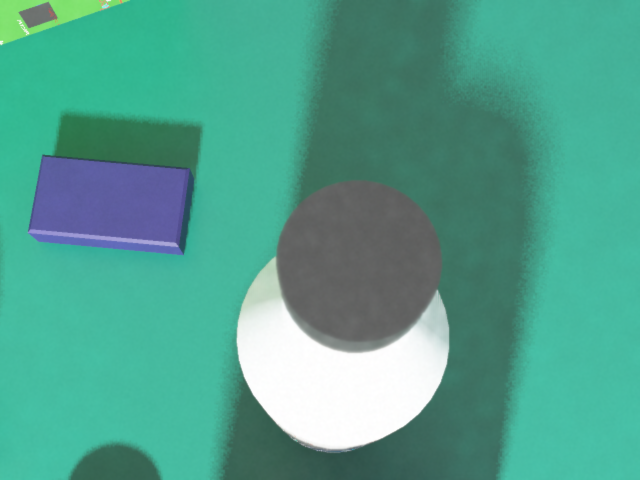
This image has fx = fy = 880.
### Say the depth of point <603, 225>.
40.1 centimeters

### Which lies at the greater depth: the bottle at pixel <352, 308> or the block at pixel <112, 204>?
the block

### What's the depth of point <387, 370> in this frame?
21.0 centimeters

### What distance separates point <330, 332> from the camera?
15.6 centimeters

### Guess how far point <149, 170> is from the lens.
38.8 centimeters

### Does point <517, 114> appear closer to the camera than point <251, 307> in this picture? Reply YES or NO.
NO

### What's the z-distance of point <265, 329> from the camera?
22.3 centimeters

### Please determine how far apart the bottle at pixel <352, 308> and the block at pixel <112, 204> are.
24.8 centimeters

